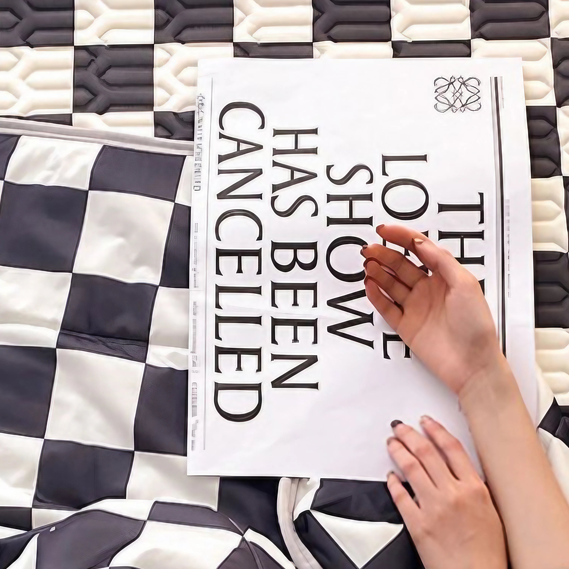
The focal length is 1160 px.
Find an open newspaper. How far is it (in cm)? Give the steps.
Location: (313, 238)
Edge pixels: (249, 475), (422, 58)
Size in pixels = sqrt((422 - 249)^2 + (475 - 58)^2) = 451 px
Physical size ≈ 40.5 cm
Distance = focal length * physical size / size in pixels = 1160 * 40.5 / 451 = 104.2 cm
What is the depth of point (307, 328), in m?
1.02
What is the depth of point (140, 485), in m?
1.00
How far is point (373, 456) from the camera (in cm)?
100.3
